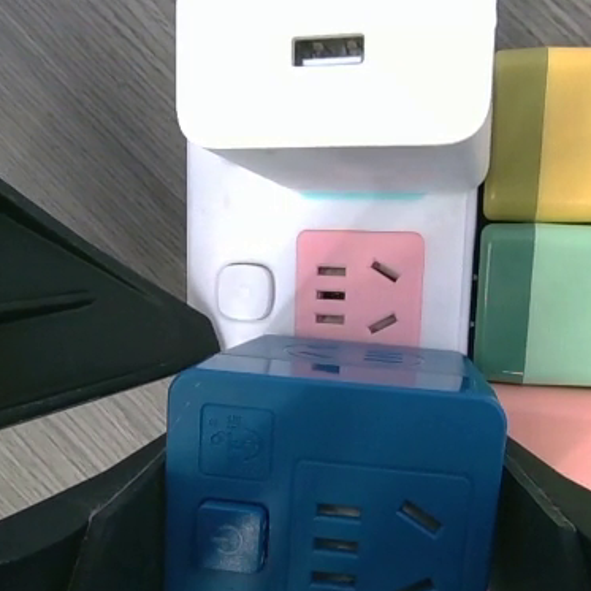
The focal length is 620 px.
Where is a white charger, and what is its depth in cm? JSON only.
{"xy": [330, 87], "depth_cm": 10.4}
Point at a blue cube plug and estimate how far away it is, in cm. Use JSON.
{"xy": [333, 468], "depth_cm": 10.8}
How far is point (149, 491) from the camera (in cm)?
10.6
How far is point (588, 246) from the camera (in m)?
0.15
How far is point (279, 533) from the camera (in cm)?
11.0
